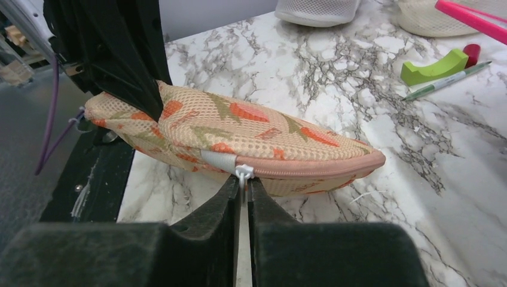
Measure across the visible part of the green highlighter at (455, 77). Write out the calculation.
Physical span ≈ 13.4 cm
Endpoints: (403, 100), (491, 62)
Span in pixels = √((491 − 403)² + (100 − 62)²) = 96 px
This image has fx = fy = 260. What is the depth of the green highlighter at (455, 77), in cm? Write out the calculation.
Distance from the camera = focal length × physical span ÷ span in pixels = 260 × 13.4 ÷ 96 = 36.3 cm
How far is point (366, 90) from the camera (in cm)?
38.0
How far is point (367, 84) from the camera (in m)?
0.39
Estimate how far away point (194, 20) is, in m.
0.67
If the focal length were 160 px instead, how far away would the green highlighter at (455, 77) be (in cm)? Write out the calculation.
Distance from the camera = focal length × physical span ÷ span in pixels = 160 × 13.4 ÷ 96 = 22.3 cm
